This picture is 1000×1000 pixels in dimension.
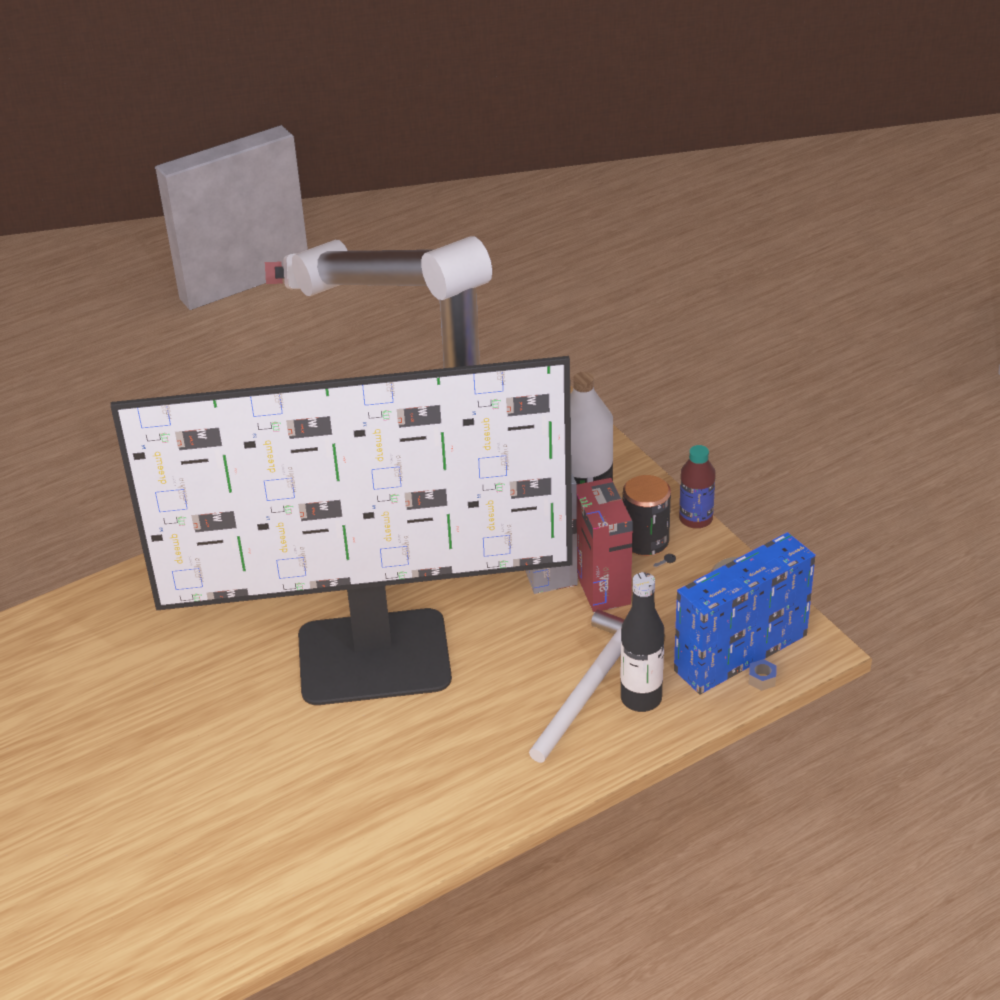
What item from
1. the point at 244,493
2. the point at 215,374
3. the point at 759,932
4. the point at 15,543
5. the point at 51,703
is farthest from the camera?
the point at 215,374

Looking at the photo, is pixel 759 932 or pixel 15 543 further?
pixel 15 543

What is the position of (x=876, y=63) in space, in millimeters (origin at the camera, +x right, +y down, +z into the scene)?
(1064, -1233, 5116)

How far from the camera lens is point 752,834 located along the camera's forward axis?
3.334 metres

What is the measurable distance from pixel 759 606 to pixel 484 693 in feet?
1.361

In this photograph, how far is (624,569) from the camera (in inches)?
106.23

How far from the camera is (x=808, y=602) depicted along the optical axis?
2639 mm

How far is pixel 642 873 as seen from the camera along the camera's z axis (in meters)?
3.276

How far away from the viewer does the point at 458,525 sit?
8.298 feet

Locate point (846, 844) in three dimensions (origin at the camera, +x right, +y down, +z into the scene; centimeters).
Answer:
(63.3, 62.9, 330.9)

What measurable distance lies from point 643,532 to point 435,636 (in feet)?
1.198

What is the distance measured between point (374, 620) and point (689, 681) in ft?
1.528

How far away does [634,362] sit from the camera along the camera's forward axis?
14.572 ft

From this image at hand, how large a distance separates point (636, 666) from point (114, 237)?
2893mm

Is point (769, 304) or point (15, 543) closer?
point (15, 543)

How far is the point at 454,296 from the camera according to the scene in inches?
98.58

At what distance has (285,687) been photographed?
2646 mm

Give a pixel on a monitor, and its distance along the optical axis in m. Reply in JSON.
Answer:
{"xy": [354, 503], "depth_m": 2.480}
